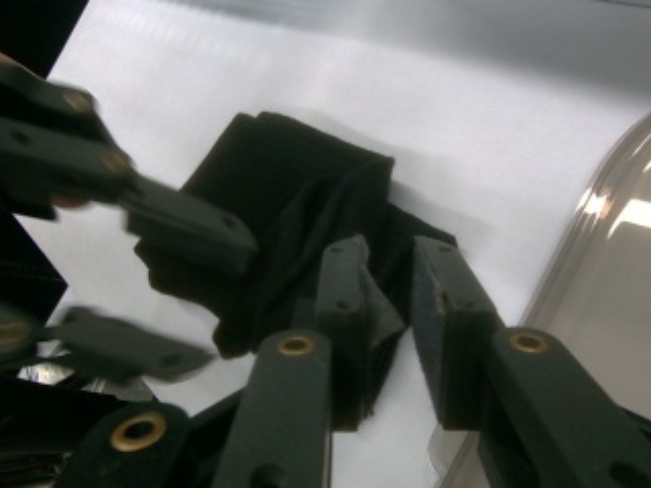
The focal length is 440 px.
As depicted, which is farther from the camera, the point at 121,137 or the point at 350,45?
the point at 121,137

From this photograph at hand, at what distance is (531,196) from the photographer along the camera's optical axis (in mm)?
142

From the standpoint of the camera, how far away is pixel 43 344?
0.369ft

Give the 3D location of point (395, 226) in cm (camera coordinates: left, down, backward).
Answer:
(-2.7, -0.7, -16.7)

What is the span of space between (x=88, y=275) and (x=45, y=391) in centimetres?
20.6

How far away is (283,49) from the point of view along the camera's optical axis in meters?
0.235

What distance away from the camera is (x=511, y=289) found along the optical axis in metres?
0.138

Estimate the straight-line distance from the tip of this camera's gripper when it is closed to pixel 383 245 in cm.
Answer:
5.5

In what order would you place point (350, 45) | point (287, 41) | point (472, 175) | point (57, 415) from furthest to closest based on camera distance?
point (57, 415) > point (287, 41) > point (350, 45) > point (472, 175)

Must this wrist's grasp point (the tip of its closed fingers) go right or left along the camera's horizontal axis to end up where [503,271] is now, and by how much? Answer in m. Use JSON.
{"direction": "right", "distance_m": 0.044}

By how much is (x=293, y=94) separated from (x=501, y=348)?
185 mm

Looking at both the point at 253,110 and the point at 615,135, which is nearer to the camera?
the point at 615,135

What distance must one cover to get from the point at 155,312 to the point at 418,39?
186 mm

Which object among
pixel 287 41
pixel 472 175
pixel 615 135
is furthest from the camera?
pixel 287 41

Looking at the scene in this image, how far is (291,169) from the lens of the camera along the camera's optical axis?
0.624ft

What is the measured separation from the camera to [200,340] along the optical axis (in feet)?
0.701

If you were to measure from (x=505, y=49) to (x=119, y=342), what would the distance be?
0.162 m

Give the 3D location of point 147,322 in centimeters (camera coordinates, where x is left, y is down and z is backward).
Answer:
(9.5, 4.2, -24.1)

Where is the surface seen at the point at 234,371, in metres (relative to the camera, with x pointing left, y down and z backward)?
(0.039, 0.056, -0.196)

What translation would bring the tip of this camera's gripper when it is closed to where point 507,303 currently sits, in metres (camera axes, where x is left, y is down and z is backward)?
(-0.044, 0.012, -0.026)

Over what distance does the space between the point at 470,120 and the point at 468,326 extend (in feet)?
0.370

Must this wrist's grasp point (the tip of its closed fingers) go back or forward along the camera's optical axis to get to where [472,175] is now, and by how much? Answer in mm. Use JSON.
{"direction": "forward", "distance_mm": 44}

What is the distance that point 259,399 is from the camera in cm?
5.6

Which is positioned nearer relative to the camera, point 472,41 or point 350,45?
point 472,41

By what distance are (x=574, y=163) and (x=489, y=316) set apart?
0.093 metres

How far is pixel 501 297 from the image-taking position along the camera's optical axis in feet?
0.457

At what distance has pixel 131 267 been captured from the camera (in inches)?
10.30
